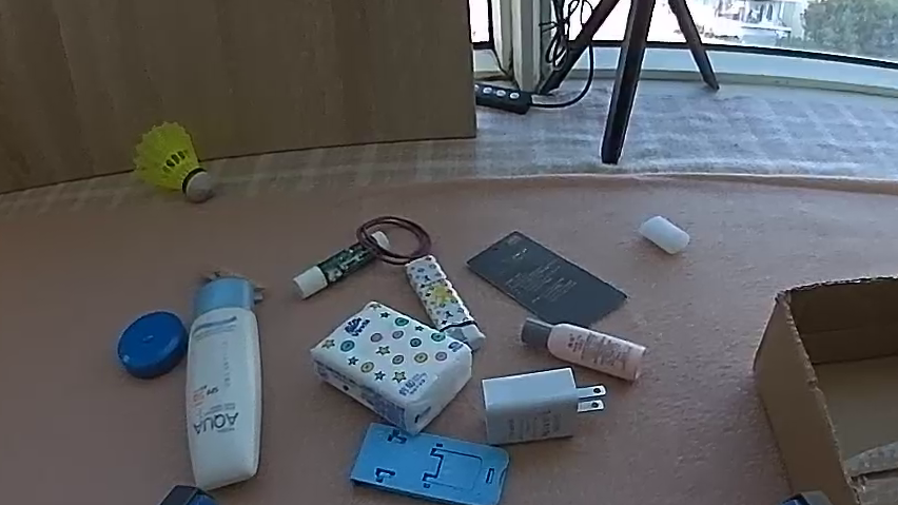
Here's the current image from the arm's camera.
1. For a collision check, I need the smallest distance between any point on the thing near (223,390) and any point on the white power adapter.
4.8 inches
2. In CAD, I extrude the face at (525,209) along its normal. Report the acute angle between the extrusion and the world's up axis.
0 degrees
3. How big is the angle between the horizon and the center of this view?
41 degrees
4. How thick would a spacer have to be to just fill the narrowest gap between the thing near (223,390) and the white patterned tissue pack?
1.4 inches
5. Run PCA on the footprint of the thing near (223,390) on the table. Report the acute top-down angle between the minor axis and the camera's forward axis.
81 degrees
